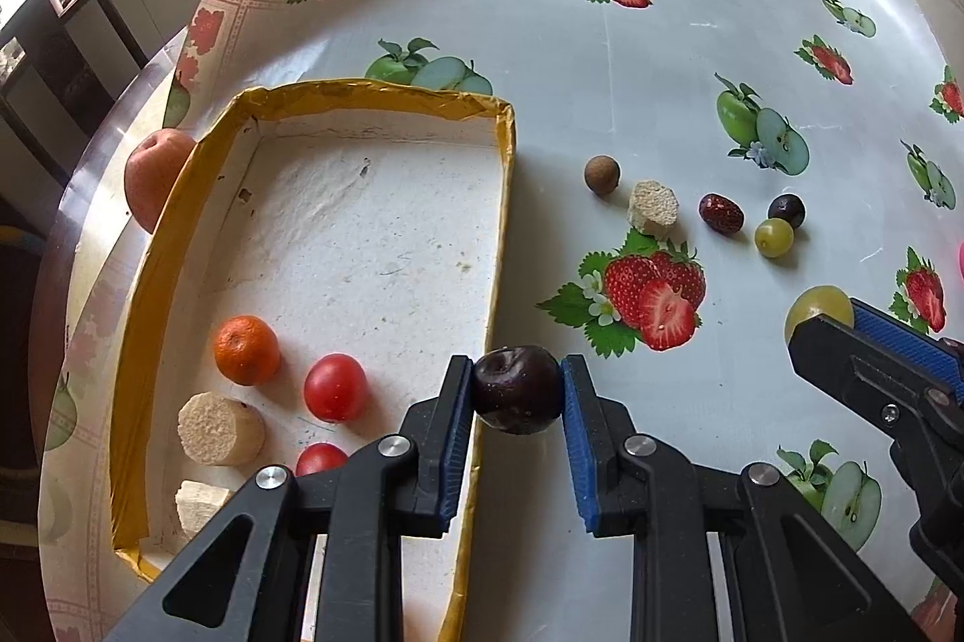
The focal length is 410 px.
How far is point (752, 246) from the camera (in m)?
0.231
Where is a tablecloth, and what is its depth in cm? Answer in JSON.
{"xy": [603, 77], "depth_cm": 26.4}
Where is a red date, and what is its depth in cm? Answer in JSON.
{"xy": [721, 213], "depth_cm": 22.2}
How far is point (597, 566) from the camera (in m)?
0.151
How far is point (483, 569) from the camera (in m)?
0.151
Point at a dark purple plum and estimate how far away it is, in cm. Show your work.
Position in the image: (516, 391)
Edge pixels: (514, 346), (521, 435)
Size in the image = sqrt((521 - 514)^2 + (435 - 346)^2) = 89 px
Actual size ≈ 2.6 cm
Depth = focal length * actual size / size in the image = 410 * 2.6 / 89 = 12.0 cm
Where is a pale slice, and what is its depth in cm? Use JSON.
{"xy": [653, 217], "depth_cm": 21.8}
